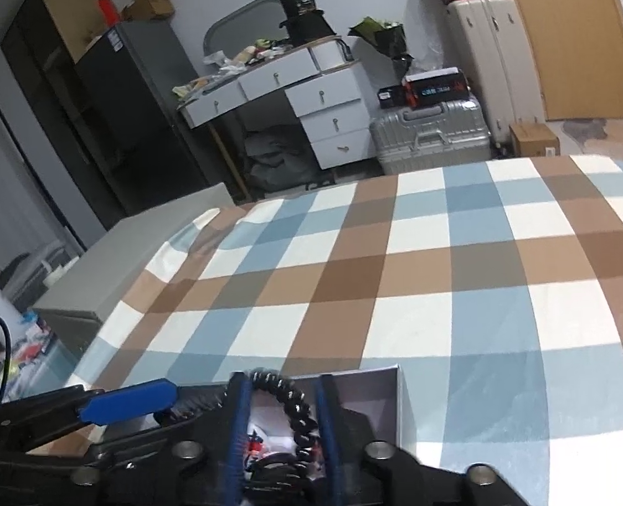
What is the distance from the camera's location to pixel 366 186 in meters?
0.483

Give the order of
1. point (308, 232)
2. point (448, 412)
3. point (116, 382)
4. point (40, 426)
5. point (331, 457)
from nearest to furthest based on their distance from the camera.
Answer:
point (331, 457), point (40, 426), point (448, 412), point (116, 382), point (308, 232)

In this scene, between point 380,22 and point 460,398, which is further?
point 380,22

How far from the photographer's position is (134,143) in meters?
1.886

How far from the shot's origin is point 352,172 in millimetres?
1733

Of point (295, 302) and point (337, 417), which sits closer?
point (337, 417)

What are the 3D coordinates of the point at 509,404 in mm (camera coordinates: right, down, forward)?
(117, 83, 159)

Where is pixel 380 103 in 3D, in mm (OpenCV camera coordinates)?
(304, -650, 1356)

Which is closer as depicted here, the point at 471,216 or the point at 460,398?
the point at 460,398

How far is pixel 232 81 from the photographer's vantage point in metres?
1.541

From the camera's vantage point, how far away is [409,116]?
1216mm

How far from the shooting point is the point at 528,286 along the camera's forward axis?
0.737 ft

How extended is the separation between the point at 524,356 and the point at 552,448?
0.066 meters

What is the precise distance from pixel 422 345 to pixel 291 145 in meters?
1.816

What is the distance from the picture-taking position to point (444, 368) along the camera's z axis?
0.200 metres

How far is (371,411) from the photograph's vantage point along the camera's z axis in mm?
162

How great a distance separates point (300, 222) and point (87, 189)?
2.646 m

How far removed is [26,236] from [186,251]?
3.079 meters

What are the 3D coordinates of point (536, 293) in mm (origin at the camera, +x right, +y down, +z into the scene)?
(171, 25, 216)

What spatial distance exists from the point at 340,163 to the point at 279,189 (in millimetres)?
408

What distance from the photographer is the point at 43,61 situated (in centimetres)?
166.2

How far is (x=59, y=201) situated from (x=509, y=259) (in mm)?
3304

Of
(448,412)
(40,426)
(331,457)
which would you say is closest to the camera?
(331,457)
